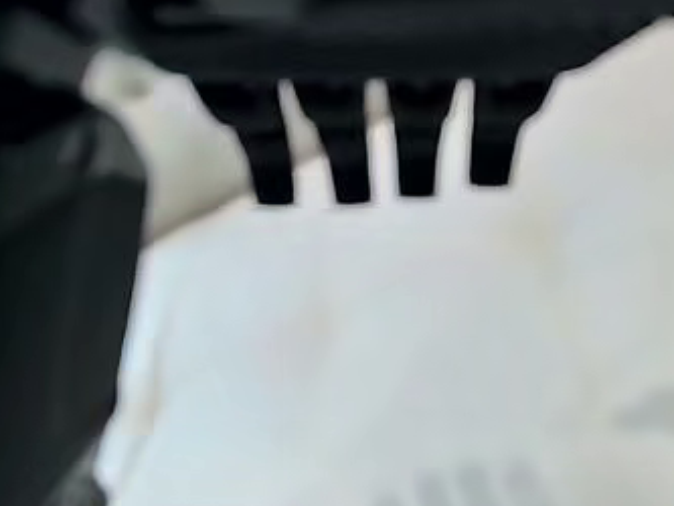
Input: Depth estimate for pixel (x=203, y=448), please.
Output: 20.7 inches
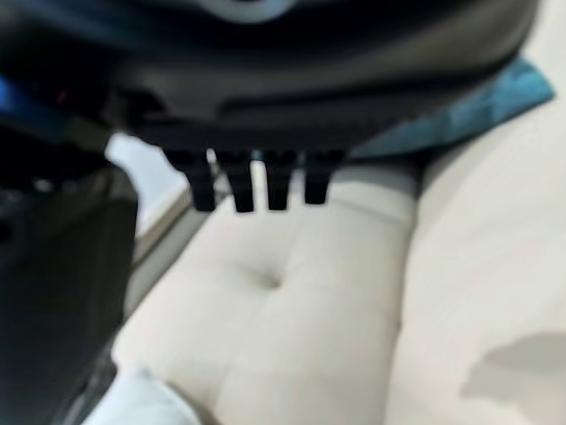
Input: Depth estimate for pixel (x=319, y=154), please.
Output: 3.7 inches
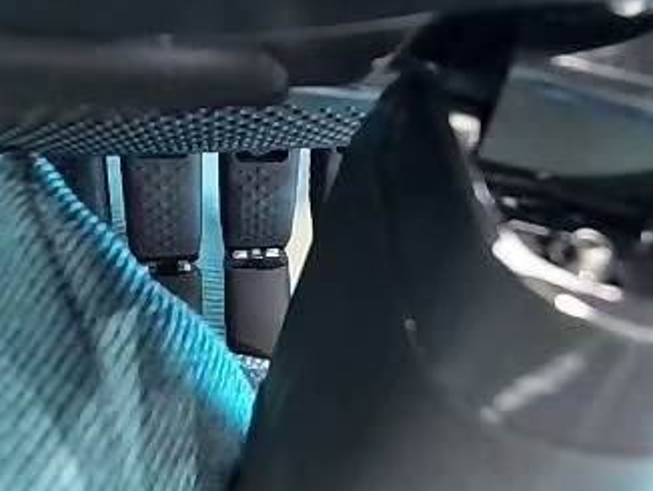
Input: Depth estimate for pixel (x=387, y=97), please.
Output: 2.7 inches
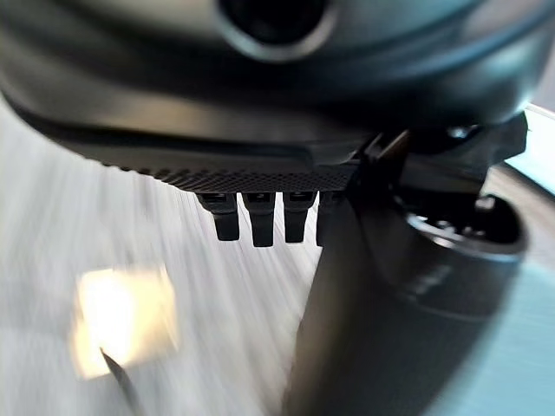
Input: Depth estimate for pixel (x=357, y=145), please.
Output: 2.5 inches
